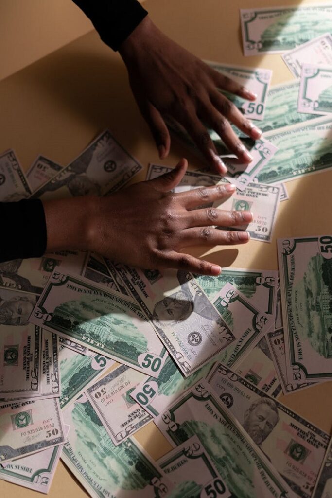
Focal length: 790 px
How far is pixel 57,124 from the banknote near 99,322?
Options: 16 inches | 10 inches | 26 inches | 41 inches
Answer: 10 inches
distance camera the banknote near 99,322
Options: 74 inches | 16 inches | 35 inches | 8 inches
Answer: 35 inches
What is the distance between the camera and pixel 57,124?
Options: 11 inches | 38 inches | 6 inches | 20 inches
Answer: 38 inches
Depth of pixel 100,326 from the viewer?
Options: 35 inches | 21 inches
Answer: 35 inches
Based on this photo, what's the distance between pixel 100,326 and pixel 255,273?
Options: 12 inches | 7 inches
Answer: 7 inches
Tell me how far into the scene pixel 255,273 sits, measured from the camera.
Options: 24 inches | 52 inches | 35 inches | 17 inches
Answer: 35 inches
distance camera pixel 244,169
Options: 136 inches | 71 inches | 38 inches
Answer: 38 inches
